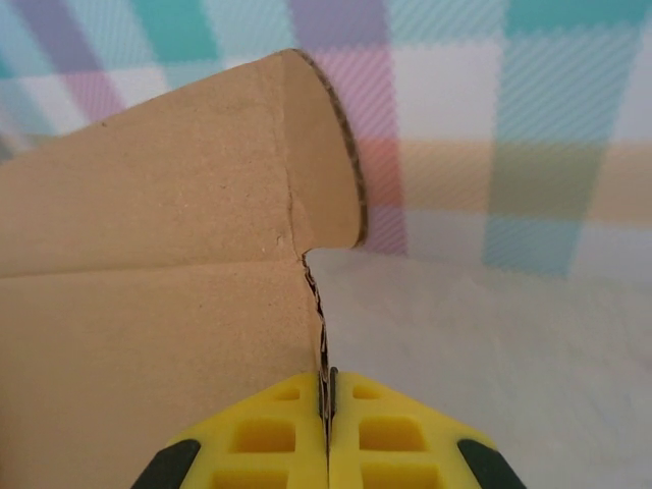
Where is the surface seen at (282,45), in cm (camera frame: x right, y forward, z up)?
(-3.6, 36.9, 18.6)

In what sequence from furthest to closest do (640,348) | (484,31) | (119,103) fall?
1. (119,103)
2. (640,348)
3. (484,31)

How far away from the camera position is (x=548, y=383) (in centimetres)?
35.7

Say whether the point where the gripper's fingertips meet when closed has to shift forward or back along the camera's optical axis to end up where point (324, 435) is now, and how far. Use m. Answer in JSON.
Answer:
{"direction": "back", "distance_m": 0.029}

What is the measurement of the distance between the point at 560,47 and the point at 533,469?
32.3 cm

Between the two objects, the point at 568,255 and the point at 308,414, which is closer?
the point at 308,414

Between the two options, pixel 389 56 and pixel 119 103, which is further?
pixel 119 103

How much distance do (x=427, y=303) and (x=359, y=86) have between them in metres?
0.240

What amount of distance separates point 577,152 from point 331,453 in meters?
0.371

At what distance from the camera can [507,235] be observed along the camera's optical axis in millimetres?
425

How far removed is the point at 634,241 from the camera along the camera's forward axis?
376 millimetres

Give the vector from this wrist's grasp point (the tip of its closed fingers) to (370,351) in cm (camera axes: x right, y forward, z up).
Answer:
(5.0, 32.4, -7.5)

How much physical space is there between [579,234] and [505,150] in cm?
12.0

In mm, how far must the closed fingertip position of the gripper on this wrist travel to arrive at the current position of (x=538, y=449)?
317

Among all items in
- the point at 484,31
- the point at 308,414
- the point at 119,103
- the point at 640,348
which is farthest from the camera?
the point at 119,103

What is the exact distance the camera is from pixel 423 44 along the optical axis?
1.063 feet

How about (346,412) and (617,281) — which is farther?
(617,281)

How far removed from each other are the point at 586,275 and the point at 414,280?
18.0 cm

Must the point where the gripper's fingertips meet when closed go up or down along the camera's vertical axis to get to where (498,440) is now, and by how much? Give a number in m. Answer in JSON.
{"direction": "down", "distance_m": 0.129}

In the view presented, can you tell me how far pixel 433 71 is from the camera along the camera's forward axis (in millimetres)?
337

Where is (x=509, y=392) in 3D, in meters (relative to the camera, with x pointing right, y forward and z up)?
(0.170, 0.359, -0.133)

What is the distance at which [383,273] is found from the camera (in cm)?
48.9

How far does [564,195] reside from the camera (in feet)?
1.211

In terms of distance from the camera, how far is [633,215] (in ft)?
1.179

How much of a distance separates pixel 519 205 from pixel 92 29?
49.2cm

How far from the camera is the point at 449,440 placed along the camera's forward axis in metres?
0.061

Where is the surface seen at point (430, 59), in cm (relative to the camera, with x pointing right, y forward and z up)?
(9.1, 33.0, 15.5)
